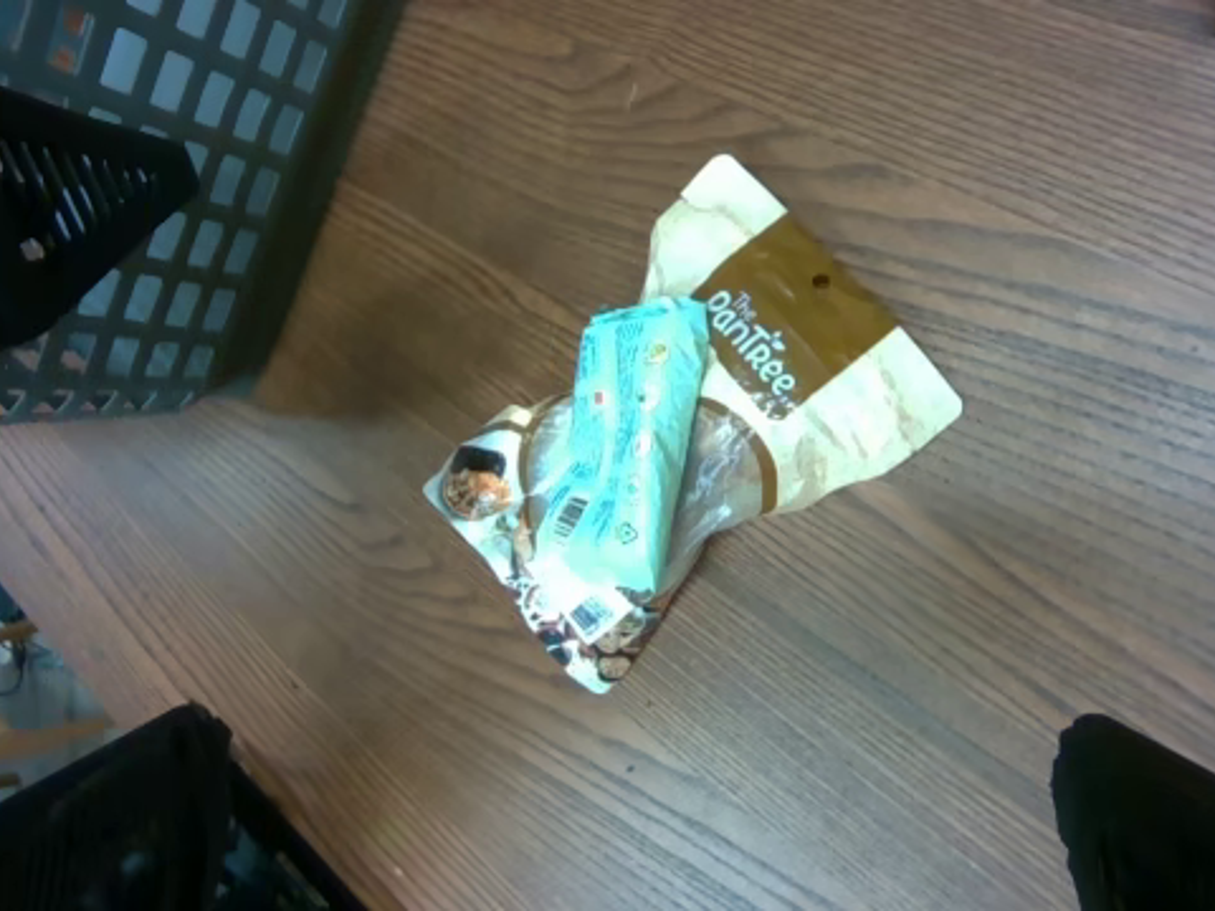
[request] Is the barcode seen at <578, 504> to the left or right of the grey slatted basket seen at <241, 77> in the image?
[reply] right
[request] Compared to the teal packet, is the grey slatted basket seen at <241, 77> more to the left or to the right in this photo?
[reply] left
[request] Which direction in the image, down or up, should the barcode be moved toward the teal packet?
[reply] up
